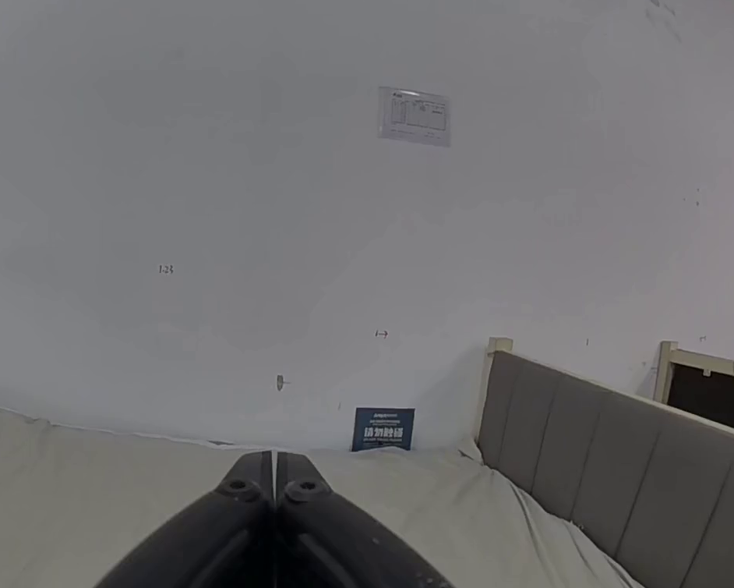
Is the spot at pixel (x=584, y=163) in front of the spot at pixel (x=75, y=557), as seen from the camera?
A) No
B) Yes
A)
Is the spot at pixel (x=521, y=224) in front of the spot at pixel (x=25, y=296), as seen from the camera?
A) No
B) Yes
A)
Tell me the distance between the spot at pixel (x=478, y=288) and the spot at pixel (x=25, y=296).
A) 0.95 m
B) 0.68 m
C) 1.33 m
C)
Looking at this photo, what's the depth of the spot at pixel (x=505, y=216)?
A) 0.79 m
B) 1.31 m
B)
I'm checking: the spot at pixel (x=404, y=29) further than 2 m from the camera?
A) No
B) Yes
A)
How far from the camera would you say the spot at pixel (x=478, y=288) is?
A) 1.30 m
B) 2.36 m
A)
